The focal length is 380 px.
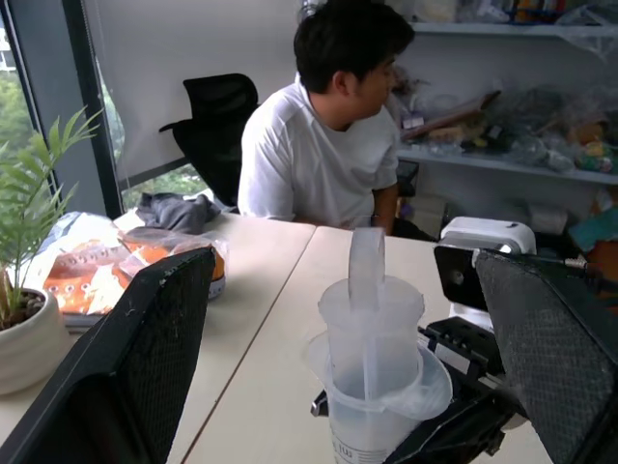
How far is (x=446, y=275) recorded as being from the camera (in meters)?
0.219

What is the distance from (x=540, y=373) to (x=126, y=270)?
1.599ft

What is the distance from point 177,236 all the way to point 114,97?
0.756 meters

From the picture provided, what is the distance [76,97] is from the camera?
0.952 m

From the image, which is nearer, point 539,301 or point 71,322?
point 539,301

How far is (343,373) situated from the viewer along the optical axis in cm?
14.3

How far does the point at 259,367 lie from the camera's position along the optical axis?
424 mm

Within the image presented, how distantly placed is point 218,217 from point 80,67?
0.542 metres

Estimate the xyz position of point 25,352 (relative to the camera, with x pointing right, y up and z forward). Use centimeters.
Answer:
(-27.4, -11.5, 37.4)

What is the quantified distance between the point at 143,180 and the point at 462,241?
114.4 cm

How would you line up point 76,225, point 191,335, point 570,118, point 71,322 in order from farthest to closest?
point 570,118, point 76,225, point 71,322, point 191,335

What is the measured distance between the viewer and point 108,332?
0.063 m

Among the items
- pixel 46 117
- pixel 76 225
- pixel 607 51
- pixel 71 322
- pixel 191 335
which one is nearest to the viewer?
pixel 191 335

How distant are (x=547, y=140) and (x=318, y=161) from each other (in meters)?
1.052

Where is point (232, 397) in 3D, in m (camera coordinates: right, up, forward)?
(-0.074, -0.164, 0.386)

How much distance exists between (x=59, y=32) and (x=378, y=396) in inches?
43.45

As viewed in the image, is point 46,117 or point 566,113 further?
point 566,113

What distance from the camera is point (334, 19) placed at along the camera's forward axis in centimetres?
75.8

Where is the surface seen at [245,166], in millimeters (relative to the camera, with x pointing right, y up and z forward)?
(-142, 163, 916)

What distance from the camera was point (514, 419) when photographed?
180mm

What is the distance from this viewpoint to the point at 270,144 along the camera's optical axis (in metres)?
0.869

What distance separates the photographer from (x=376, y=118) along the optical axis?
940 millimetres
